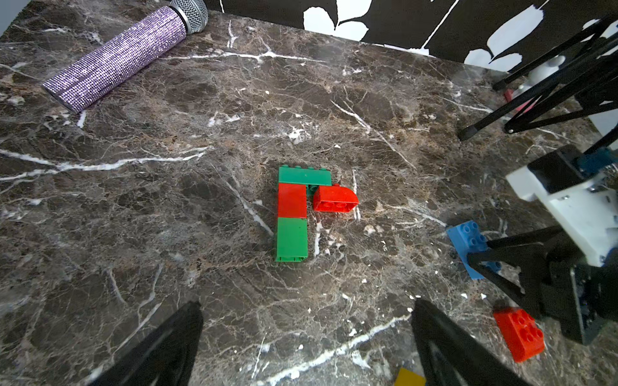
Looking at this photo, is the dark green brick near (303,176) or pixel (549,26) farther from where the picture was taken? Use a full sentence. Of the pair the dark green brick near (303,176) and pixel (549,26), the one farther out is pixel (549,26).
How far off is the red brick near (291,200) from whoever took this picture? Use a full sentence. Relative to the camera, the red brick near (291,200) sits at a depth of 239 mm.
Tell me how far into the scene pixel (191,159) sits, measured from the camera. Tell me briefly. Measured from the camera, pixel (191,159) is 269 mm away.
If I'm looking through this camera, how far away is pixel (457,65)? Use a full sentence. As far as I can tell, pixel (457,65) is 489 mm from the camera.
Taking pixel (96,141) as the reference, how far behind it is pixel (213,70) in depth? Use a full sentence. From the camera, pixel (213,70) is more distant than pixel (96,141) by 81 mm.
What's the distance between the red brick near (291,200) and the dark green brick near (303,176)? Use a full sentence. The distance separating the red brick near (291,200) and the dark green brick near (303,176) is roughly 33 mm.
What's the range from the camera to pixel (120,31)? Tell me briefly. The camera is separated from pixel (120,31) by 331 mm.
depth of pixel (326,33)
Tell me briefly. Pixel (326,33) has a depth from the camera of 464 mm.
